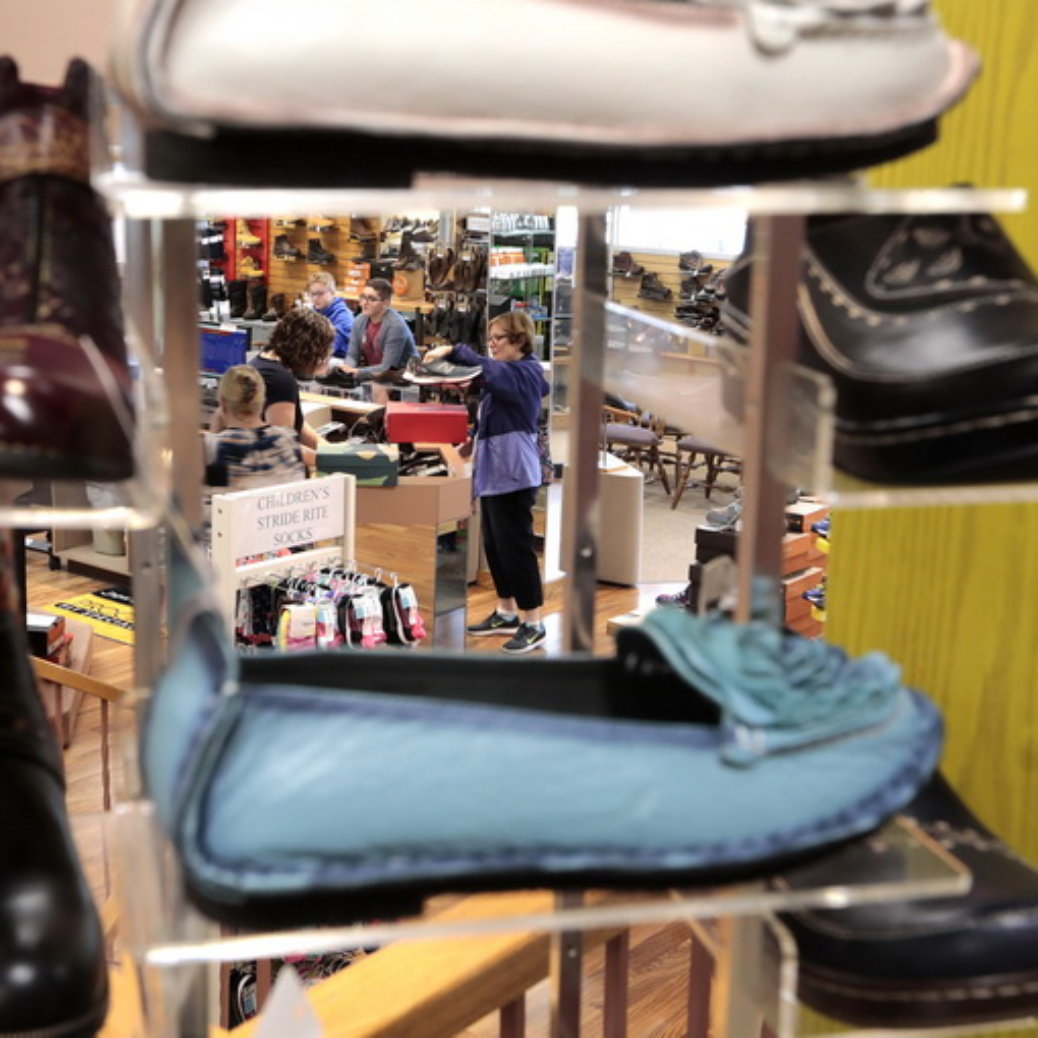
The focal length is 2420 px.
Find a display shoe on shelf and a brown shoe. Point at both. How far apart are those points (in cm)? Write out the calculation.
Display shoe on shelf: pixel (532, 735), depth ~ 77.7 cm
Brown shoe: pixel (15, 306), depth ~ 79.3 cm
Difference across the image ~ 21.9 cm
Depth difference = 79.3 - 77.7 = 1.6 cm
Distance = sqrt(difference across the image**2 + depth difference**2) = sqrt(21.9**2 + 1.6**2) = 22.0 cm
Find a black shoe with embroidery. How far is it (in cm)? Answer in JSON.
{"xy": [973, 359], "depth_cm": 80.3}
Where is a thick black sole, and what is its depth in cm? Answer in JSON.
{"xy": [499, 161], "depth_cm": 76.4}
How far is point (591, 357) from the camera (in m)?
1.05
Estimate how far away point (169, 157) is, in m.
0.74
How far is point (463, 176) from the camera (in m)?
0.77
